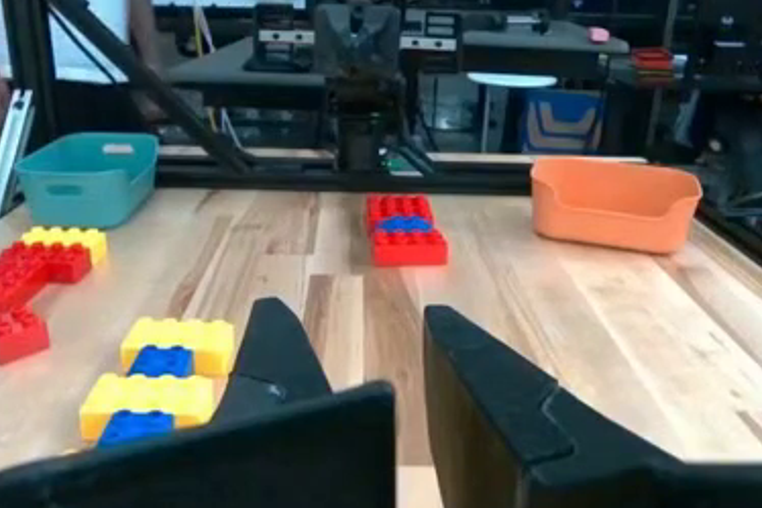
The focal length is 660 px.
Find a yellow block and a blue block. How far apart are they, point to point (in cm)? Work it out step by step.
Yellow block: at (180, 396), depth ~ 35.8 cm
Blue block: at (157, 362), depth ~ 38.8 cm
Offset in the image plane ~ 2.5 cm
Depth offset = 38.8 - 35.8 = 3.0 cm
Straight-line distance = sqrt(offset in the image plane**2 + depth offset**2) = sqrt(2.5**2 + 3.0**2) = 3.9 cm
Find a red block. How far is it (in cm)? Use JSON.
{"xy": [13, 331], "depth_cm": 41.5}
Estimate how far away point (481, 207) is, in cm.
73.2
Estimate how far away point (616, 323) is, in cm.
49.5
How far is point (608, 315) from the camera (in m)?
0.506
